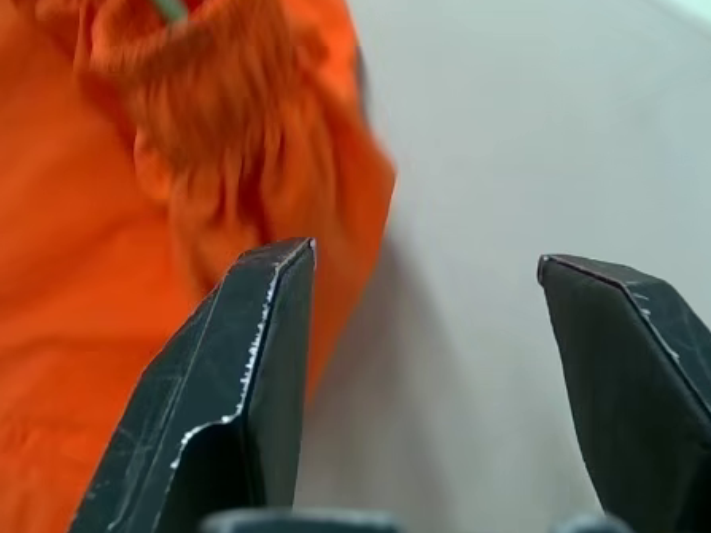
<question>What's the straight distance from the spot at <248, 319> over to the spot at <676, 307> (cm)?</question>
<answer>4.8 cm.</answer>
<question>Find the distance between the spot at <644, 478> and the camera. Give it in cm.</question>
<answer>6.8 cm.</answer>
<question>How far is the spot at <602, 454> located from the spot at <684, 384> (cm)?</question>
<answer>2.0 cm.</answer>
